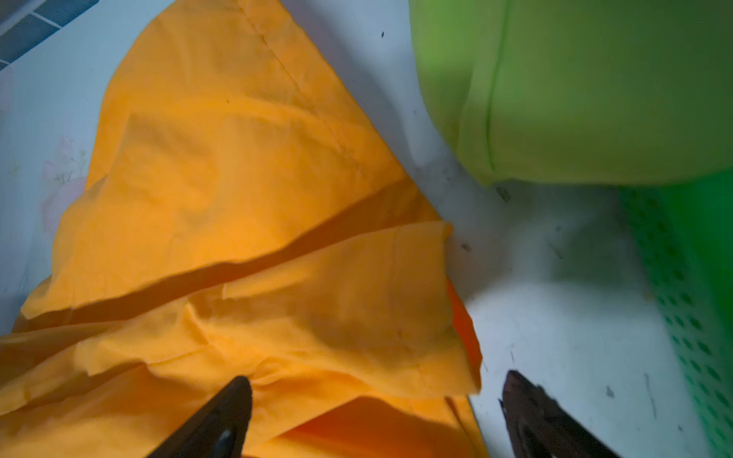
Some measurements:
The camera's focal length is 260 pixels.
**Question:** Depth of point (426,439) from the viewer? I need it in cm. Tell me briefly.
**Answer:** I'd estimate 15 centimeters.

**Question:** For point (67,303) and point (610,257), whose distance to the camera is larger? Tell me briefly.
**Answer:** Point (67,303).

**Question:** What depth would a depth sensor at the camera report for point (590,196)? I need it in cm. Tell me briefly.
**Answer:** Estimated at 12 centimeters.

**Question:** Point (194,134) is it farther from camera than point (524,351)? Write 1 for yes and 0 for no.
**Answer:** 1

**Question:** i need the depth for point (191,125)
I need it in cm. Tell me briefly.
**Answer:** Looks like 17 centimeters.

